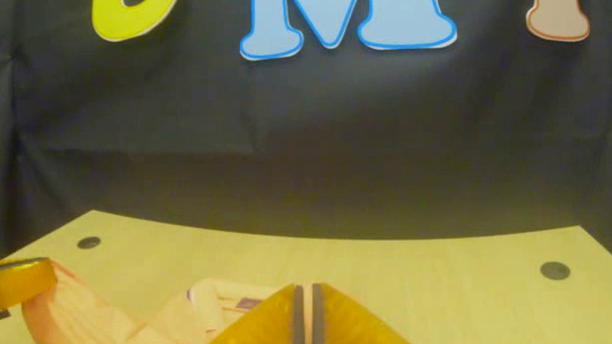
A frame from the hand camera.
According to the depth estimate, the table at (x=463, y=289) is 37.9 centimetres from the camera.
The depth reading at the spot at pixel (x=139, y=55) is 51.7 centimetres.
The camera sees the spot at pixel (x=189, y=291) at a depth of 38.4 centimetres.
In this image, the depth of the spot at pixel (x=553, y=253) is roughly 40.4 centimetres.
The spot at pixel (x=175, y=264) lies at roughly 47.7 centimetres from the camera.
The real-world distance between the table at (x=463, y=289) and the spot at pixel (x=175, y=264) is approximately 44.1 centimetres.
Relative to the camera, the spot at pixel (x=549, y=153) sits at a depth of 43.1 centimetres.
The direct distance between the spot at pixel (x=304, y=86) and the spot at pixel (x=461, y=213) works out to 35.6 centimetres.
